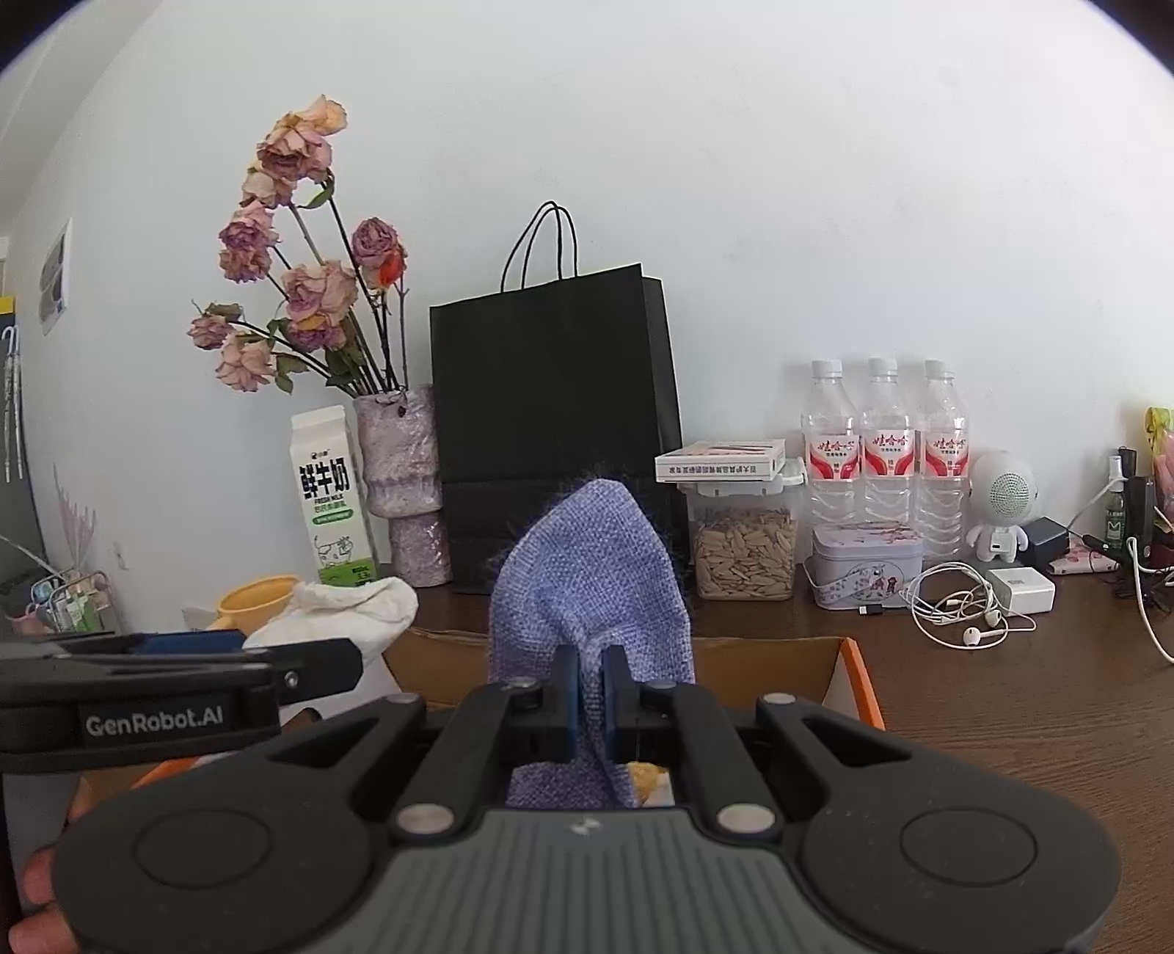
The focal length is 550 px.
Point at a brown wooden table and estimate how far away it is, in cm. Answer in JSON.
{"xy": [1028, 705], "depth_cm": 26.5}
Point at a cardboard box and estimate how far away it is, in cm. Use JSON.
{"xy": [844, 661], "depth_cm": 26.0}
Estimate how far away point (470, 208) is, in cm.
59.0
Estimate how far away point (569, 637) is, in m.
0.147
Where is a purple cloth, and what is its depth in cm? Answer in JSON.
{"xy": [595, 580], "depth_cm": 15.3}
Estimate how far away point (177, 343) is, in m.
0.845
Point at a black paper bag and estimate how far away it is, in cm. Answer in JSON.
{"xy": [551, 419], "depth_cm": 52.6}
